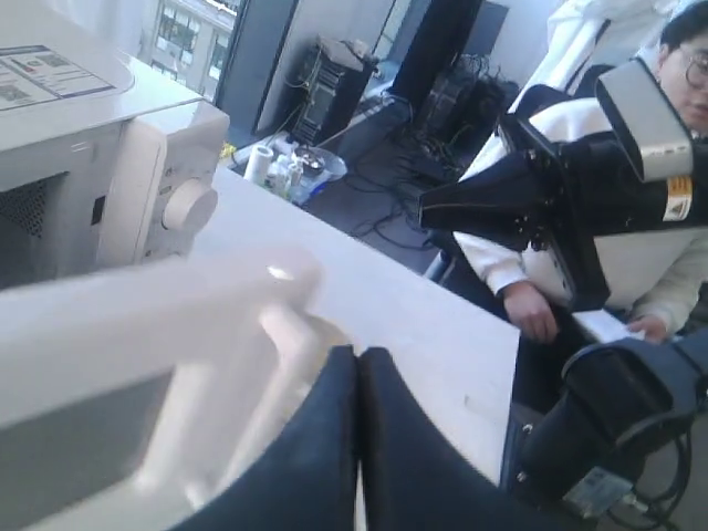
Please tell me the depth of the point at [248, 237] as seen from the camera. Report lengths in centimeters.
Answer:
From where the picture was taken, the point at [248, 237] is about 80.3 cm away.
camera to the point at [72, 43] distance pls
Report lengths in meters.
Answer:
The point at [72, 43] sits 0.440 m from the camera.
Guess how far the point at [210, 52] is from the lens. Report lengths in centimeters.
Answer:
The point at [210, 52] lies at roughly 264.0 cm from the camera.
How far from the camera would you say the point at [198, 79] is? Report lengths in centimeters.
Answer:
The depth of the point at [198, 79] is 271.0 cm.
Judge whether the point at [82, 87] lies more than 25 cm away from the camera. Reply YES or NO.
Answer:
YES
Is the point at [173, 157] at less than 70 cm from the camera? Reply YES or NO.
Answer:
YES
